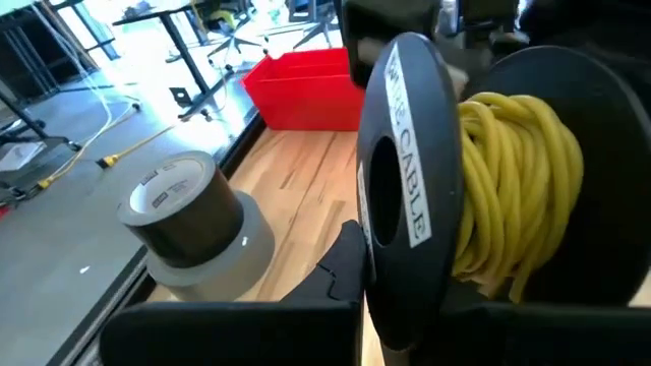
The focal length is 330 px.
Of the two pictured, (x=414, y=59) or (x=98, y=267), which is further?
(x=98, y=267)

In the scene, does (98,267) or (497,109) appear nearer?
(497,109)

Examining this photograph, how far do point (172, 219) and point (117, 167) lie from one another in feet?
8.312

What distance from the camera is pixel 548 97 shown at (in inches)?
3.66

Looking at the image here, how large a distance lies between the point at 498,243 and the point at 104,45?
452.8 centimetres

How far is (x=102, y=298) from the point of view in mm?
1501

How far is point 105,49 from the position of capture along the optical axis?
3.580 m

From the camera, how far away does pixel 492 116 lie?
8.8 cm

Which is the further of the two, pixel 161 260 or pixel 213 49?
pixel 213 49

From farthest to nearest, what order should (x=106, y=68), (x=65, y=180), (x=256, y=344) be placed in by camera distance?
(x=106, y=68), (x=65, y=180), (x=256, y=344)

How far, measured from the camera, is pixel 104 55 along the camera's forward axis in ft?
11.847

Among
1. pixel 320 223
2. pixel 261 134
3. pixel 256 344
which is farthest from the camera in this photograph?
pixel 261 134

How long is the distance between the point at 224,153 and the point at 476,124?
51.8cm

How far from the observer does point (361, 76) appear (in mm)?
161

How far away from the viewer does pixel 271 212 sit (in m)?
0.450

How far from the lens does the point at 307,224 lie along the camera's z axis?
0.420 meters

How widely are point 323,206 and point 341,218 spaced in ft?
0.107

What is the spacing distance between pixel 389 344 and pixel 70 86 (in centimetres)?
481.7

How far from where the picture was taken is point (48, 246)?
6.188 feet

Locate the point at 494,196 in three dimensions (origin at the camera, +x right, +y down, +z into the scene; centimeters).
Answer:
(4.1, 0.3, 8.1)

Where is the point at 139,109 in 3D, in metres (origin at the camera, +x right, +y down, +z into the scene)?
(-1.828, -0.747, 3.169)

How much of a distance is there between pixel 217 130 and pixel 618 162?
2600mm

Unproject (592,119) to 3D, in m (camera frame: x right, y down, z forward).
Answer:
(0.066, -0.017, 0.081)
